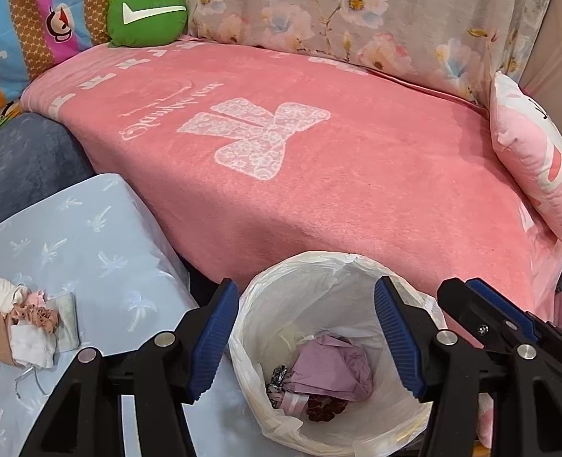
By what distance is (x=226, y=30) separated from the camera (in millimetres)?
892

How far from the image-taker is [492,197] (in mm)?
425

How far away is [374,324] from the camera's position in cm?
40.6

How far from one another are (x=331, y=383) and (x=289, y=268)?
214 millimetres

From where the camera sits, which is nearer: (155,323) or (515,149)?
(155,323)

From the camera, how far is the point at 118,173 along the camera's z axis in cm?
51.0

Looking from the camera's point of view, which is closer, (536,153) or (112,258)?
(112,258)

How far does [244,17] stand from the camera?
821 mm

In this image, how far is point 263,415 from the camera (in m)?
0.225

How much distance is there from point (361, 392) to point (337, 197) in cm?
31.2

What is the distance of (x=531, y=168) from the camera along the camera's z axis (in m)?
0.403

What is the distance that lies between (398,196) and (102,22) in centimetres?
123.6

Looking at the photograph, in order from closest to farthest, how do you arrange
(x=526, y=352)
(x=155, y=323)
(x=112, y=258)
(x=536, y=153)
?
(x=526, y=352) → (x=155, y=323) → (x=112, y=258) → (x=536, y=153)

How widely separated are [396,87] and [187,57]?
25.68 inches

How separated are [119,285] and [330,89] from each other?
24.56 inches

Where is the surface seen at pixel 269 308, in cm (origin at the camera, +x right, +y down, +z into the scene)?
(-1.6, 10.6, 36.9)

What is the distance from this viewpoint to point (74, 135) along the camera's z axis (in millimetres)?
548

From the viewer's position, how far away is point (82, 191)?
412 millimetres

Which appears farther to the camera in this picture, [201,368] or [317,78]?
[317,78]

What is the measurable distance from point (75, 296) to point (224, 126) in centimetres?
37.2

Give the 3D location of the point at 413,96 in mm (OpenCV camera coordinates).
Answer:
(368, -369, 679)

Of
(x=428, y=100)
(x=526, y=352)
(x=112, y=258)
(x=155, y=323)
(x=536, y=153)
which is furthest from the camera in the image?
(x=428, y=100)

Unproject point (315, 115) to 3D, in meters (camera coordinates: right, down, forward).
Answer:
(0.069, -0.229, 0.546)
